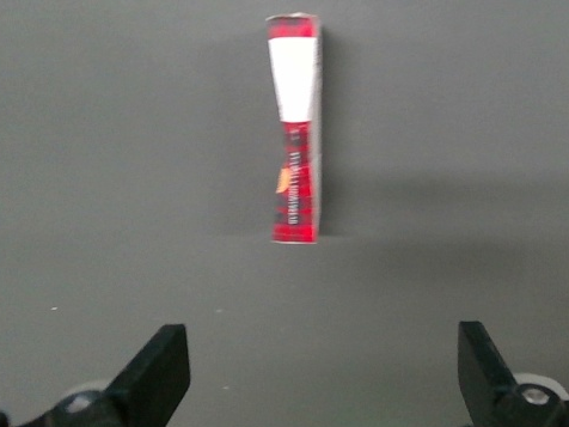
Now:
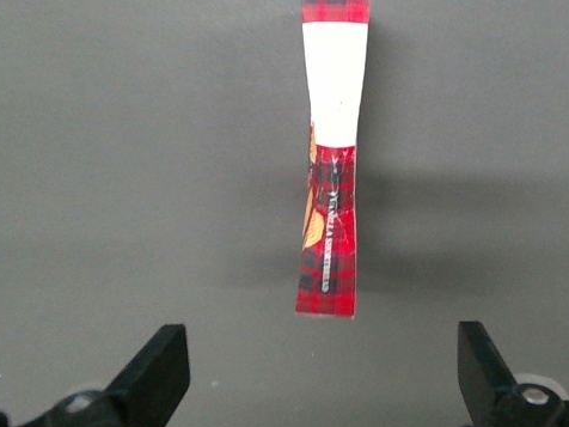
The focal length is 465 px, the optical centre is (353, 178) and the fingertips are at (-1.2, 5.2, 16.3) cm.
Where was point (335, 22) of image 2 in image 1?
[293, 37]
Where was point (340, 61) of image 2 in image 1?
[297, 64]
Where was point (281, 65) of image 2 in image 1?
[262, 66]
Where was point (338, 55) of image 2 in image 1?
[296, 60]
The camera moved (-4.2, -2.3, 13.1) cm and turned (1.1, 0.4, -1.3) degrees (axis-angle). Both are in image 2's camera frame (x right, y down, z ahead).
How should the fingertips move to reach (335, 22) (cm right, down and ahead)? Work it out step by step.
Same point in image 1: (293, 37)
Lens distortion: small
With the camera's turn undone = (293, 37) rotated by (-1.1, -0.4, 1.3) degrees = (293, 45)
Disparity in x = 293 - 335 = -42 px
Pixels from centre = 293 - 353 = -60 px
Depth = (focal length × move right - pixels from centre × move ahead) / disparity = (465 × (-4.2) - (-60) × 13.1) / (-42) = (-1953 - (-786)) / (-42) = -1167 / (-42) = 27.8 cm
Right of the camera = (x - centre x) × depth / focal length = (335 - 353) × 27.8 / 465 = -1.1 cm
Down from the camera = (y - centre y) × depth / focal length = (22 - 178) × 27.8 / 465 = -9.3 cm
From the fingertips = (right, down, depth) - fingertips = (-1.1, -9.3, 27.8) - (-1.2, 5.2, 16.3) = (0.1, -14.5, 11.5) cm
Between the fingers? no
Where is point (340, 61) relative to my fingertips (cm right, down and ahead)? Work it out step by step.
Same point in image 1: (297, 64)
Lens distortion: small
With the camera's turn undone = (297, 64) rotated by (-1.1, -0.4, 1.3) degrees = (296, 72)
Disparity in x = 296 - 340 = -44 px
Pixels from centre = 296 - 353 = -57 px
Depth = (focal length × move right - pixels from centre × move ahead) / disparity = (465 × (-4.2) - (-57) × 13.1) / (-44) = (-1953 - (-746.7)) / (-44) = -1206.3 / (-44) = 27.4 cm
Right of the camera = (x - centre x) × depth / focal length = (340 - 353) × 27.4 / 465 = -0.8 cm
Down from the camera = (y - centre y) × depth / focal length = (61 - 178) × 27.4 / 465 = -6.9 cm
From the fingertips = (right, down, depth) - fingertips = (-0.8, -6.9, 27.4) - (-1.2, 5.2, 16.3) = (0.4, -12.1, 11.1) cm
Between the fingers? no
